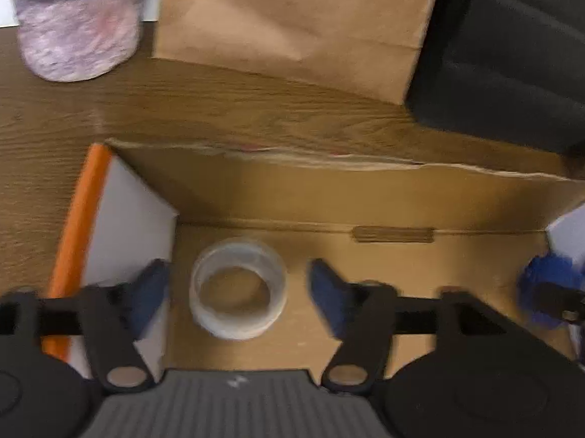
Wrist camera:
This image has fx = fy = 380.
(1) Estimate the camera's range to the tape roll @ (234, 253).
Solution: The depth is 16.9 cm.
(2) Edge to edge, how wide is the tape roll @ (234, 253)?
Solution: I'd put it at 4.4 cm.
